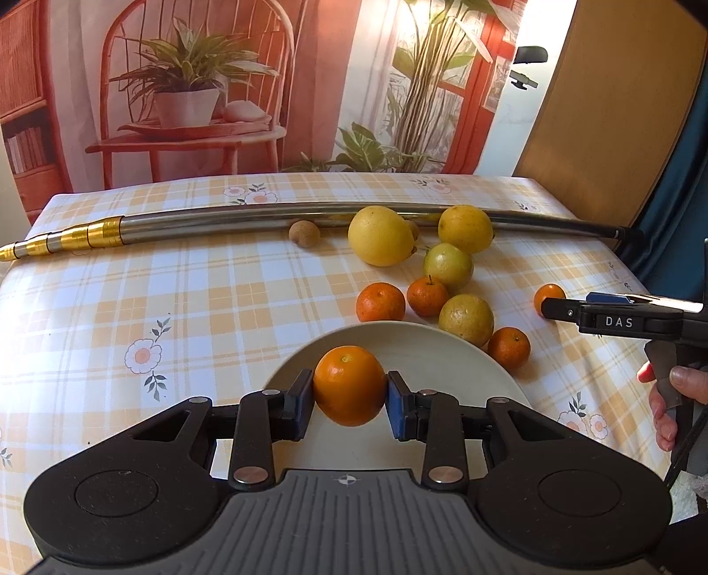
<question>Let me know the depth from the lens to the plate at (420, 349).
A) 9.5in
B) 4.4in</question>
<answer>A</answer>
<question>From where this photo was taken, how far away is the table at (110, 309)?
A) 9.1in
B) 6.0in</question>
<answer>A</answer>
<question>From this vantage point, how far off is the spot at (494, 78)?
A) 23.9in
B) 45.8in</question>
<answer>A</answer>
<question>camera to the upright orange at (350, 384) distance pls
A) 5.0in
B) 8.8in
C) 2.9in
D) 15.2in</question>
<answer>A</answer>
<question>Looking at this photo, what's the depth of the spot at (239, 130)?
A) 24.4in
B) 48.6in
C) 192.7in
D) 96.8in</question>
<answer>A</answer>
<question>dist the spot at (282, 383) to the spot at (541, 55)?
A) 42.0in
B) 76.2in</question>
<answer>A</answer>
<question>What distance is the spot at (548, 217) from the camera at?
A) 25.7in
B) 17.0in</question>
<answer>B</answer>
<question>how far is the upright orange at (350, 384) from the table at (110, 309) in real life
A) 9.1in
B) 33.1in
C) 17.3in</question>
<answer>A</answer>
